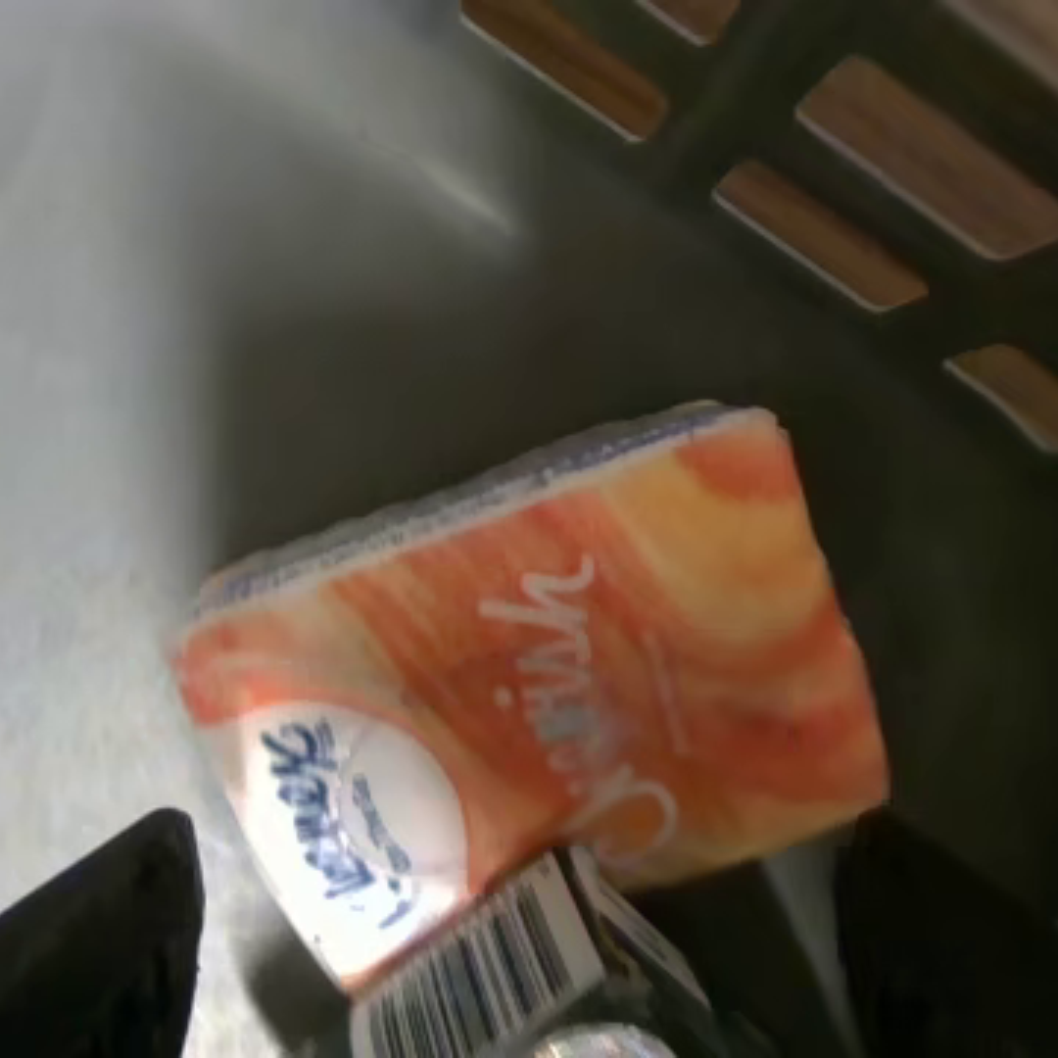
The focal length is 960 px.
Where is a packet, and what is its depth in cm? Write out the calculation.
Location: (536, 665)
Opposite edges: (228, 796), (829, 590)
Apparent size = sqrt((829 - 228)^2 + (796 - 590)^2) = 635 px
True size ≈ 6.9 cm
Depth = focal length * true size / apparent size = 960 * 6.9 / 635 = 10.4 cm
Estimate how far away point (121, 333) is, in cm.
12.5
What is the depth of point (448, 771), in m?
0.104
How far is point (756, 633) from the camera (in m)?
0.107
